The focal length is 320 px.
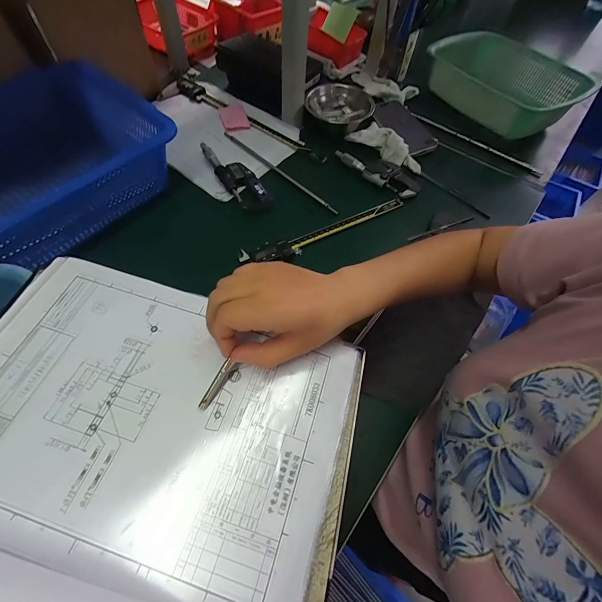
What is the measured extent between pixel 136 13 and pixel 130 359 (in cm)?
58.9

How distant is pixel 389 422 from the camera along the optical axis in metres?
0.36

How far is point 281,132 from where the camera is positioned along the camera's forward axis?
1.928 ft

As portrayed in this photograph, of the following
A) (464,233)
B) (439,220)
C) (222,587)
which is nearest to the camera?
(222,587)

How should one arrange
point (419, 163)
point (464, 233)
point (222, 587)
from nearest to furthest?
point (222, 587)
point (464, 233)
point (419, 163)

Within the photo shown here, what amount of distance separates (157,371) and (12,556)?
136 mm

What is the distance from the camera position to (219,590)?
20.0cm

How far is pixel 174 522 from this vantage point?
0.22 meters

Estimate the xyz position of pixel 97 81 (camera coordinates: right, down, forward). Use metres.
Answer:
(-0.303, -0.326, 0.473)

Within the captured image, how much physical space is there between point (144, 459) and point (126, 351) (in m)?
0.09

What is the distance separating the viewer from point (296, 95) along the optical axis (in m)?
0.55

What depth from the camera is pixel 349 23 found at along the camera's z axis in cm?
65.5

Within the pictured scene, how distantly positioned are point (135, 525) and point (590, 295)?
0.34m

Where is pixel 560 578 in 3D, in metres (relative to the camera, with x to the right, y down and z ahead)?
(0.142, 0.151, 0.172)

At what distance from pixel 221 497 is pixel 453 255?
287mm

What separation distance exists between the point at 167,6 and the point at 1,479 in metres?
0.73

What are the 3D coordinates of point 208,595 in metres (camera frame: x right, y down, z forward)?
(-0.058, 0.186, 0.199)

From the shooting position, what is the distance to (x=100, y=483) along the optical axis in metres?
0.23

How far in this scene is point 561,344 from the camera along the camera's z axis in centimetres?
20.9

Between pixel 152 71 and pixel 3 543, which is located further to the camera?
pixel 152 71

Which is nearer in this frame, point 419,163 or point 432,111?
point 419,163

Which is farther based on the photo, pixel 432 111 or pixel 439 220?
pixel 432 111

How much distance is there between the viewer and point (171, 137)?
17.05 inches
